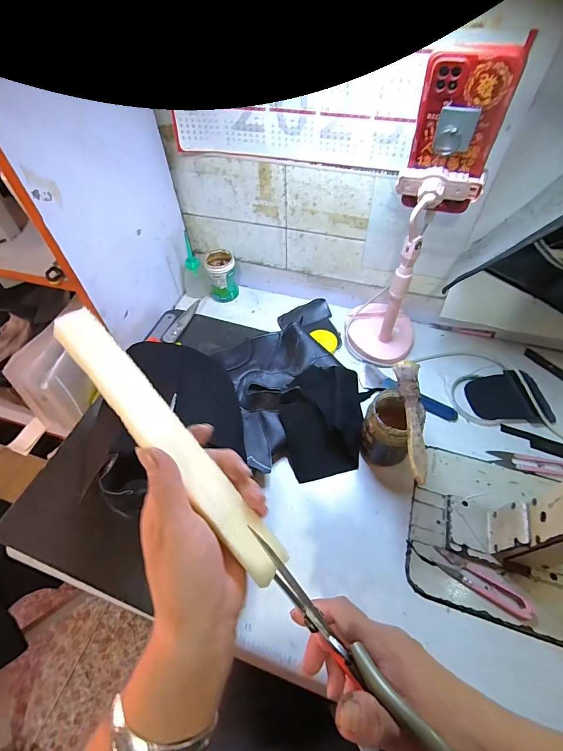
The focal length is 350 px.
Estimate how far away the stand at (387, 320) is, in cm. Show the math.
Edge pixels: (447, 171), (363, 360)
Real span across the line of sight ≈ 28.9 cm
Span in the image = sqrt((447 - 363)^2 + (360 - 171)^2) = 207 px
Depth = focal length * real span / span in the image = 350 * 28.9 / 207 = 48.9 cm
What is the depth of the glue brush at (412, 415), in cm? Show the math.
Edge pixels: (404, 360), (421, 485)
Real span across the line of sight ≈ 13.7 cm
Span in the image = sqrt((421 - 404)^2 + (485 - 360)^2) = 126 px
Depth = focal length * real span / span in the image = 350 * 13.7 / 126 = 38.1 cm
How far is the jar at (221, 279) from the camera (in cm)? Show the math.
Edge pixels: (218, 249), (225, 302)
Real span across the line of sight ≈ 9.7 cm
Span in the image = sqrt((225 - 218)^2 + (302 - 249)^2) = 53 px
Depth = focal length * real span / span in the image = 350 * 9.7 / 53 = 64.1 cm
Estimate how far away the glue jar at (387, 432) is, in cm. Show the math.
Edge pixels: (385, 389), (385, 467)
Real span across the line of sight ≈ 9.6 cm
Span in the image = 467 - 389 = 78 px
Depth = focal length * real span / span in the image = 350 * 9.6 / 78 = 43.1 cm
